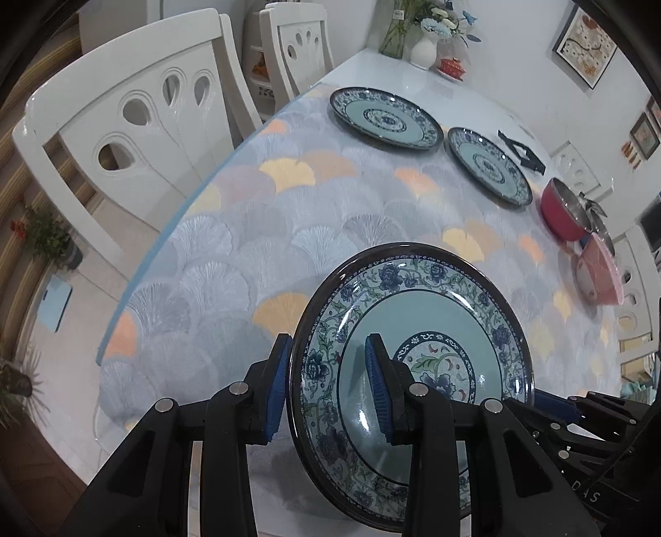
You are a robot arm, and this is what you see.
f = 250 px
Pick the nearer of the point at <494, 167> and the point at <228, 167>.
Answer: The point at <228, 167>.
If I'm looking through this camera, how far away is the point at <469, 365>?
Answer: Approx. 14.2 centimetres.
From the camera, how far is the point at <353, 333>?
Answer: Approx. 13.0 centimetres.
